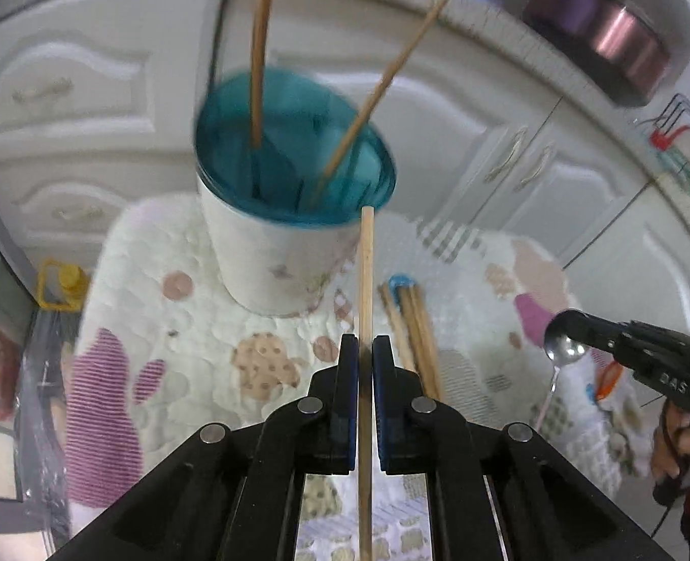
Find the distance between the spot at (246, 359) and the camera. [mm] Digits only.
207
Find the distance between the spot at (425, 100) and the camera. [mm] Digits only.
319
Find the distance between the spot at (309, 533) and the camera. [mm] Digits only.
149
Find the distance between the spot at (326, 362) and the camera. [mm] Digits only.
224
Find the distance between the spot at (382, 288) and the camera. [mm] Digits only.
276
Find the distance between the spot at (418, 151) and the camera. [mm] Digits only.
383
